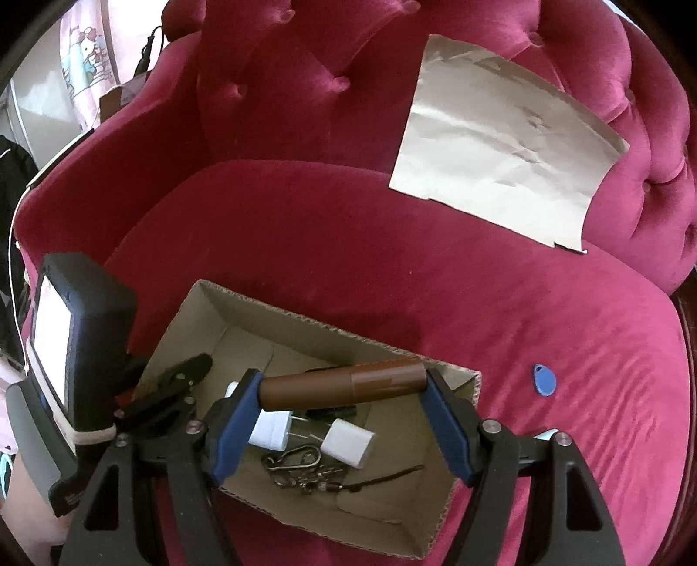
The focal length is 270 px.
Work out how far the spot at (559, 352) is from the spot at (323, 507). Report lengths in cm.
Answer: approximately 26 cm
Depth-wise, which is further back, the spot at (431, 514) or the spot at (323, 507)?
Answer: the spot at (323, 507)
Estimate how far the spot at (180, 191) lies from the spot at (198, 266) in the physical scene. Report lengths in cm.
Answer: approximately 22 cm
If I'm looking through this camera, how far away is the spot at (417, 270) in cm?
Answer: approximately 27 cm
